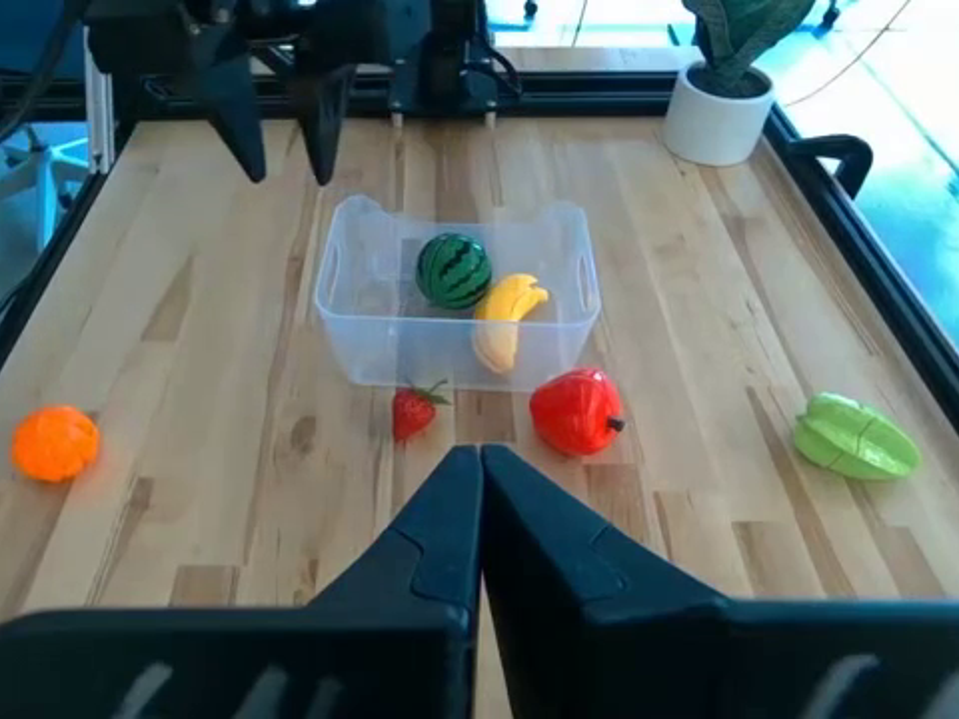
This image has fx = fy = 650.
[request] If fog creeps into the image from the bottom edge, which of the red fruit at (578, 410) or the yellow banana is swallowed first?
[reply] the red fruit
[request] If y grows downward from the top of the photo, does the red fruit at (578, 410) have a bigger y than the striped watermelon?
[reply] yes
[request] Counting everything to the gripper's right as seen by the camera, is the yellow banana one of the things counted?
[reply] yes
